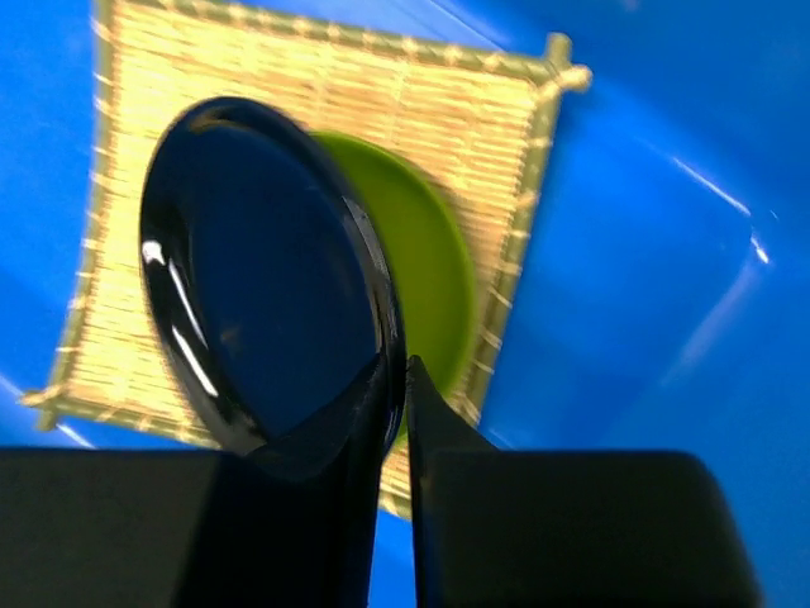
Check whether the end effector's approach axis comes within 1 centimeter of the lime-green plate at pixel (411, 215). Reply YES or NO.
NO

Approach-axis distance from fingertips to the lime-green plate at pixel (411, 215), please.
3.6 inches

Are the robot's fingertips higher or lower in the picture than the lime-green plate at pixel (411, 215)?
lower

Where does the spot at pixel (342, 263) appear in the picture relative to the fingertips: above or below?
above

